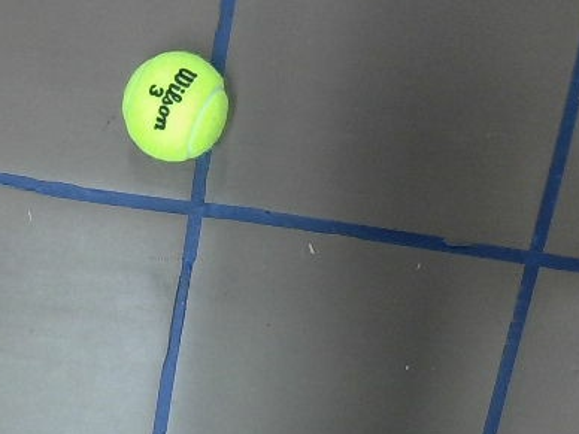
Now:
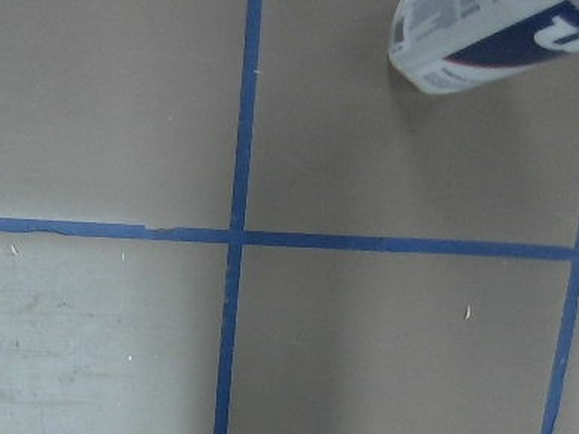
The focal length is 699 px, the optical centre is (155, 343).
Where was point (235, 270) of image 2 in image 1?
[527, 291]
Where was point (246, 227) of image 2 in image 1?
[546, 250]
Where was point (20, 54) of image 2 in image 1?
[350, 60]
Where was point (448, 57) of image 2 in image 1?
out of view
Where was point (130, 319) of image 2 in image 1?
[414, 329]
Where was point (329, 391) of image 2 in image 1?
out of view
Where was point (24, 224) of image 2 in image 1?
[325, 225]
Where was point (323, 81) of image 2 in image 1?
out of view
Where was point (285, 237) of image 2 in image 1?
out of view
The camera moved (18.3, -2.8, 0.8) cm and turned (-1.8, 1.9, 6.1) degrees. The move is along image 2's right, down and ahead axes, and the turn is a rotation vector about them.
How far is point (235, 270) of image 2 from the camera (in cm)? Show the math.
Match in image 1: (527, 291)
Lens distortion: small
Without the rotation = (527, 291) rotated by (1.8, -1.9, -6.1) degrees = (490, 232)
Shift in x = 490 − 235 = 255 px
Pixels from centre = 490 − 155 = 335 px
Depth = (focal length × move right − pixels from centre × move ahead) ÷ shift = (699 × 18.3 − 335 × 0.8) ÷ 255 = (12791.7 − 268) ÷ 255 = 12523.7 ÷ 255 = 49.1 cm
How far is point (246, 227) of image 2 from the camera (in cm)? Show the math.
Match in image 1: (546, 250)
Lens distortion: small
Without the rotation = (546, 250) rotated by (1.8, -1.9, -6.1) degrees = (505, 190)
Shift in x = 505 − 246 = 259 px
Pixels from centre = 505 − 155 = 350 px
Depth = (focal length × move right − pixels from centre × move ahead) ÷ shift = (699 × 18.3 − 350 × 0.8) ÷ 259 = (12791.7 − 280) ÷ 259 = 12511.7 ÷ 259 = 48.3 cm
